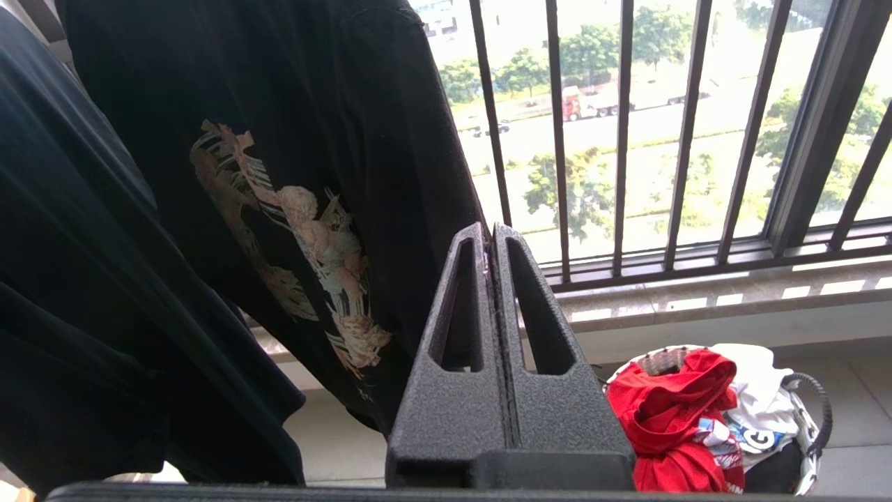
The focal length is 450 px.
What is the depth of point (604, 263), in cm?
118.5
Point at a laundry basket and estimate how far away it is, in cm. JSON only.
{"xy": [664, 358], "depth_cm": 96.5}
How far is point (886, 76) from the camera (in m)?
0.852
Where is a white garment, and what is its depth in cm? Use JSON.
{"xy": [760, 420], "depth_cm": 81.9}
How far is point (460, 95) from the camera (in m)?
0.893
